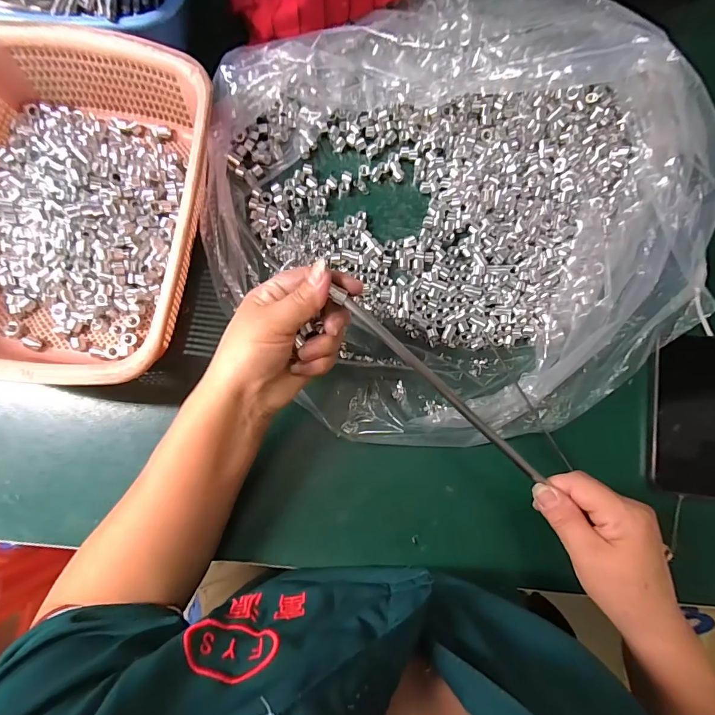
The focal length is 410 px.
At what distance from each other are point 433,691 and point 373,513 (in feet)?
0.572

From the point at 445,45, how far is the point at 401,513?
1.523ft

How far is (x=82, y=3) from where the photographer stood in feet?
1.219

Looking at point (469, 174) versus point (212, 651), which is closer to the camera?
point (212, 651)

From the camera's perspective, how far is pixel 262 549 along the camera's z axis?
14.16 inches

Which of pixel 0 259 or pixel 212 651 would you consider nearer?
pixel 212 651

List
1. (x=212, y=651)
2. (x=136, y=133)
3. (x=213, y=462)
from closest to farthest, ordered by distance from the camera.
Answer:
(x=212, y=651), (x=213, y=462), (x=136, y=133)

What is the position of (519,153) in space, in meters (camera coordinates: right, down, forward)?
(0.166, -0.207, 0.420)

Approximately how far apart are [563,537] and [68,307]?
455 mm

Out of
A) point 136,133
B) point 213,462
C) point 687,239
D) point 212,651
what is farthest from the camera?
point 136,133

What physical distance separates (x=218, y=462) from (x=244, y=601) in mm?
99

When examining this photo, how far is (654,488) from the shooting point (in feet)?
1.266

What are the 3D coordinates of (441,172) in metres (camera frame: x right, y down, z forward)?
(0.088, -0.190, 0.429)

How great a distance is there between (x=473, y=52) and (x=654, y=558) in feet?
1.581

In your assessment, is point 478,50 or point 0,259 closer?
point 0,259

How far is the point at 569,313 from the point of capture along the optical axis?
0.397 metres

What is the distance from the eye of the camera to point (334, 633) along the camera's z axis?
8.14 inches

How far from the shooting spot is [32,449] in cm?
36.4

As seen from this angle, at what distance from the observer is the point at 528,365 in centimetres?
39.8

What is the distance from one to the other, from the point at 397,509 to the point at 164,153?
40.9 cm

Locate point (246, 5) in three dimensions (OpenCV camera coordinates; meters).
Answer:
(-0.101, -0.320, 0.388)

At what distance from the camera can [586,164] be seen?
404mm

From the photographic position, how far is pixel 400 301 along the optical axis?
0.403 m
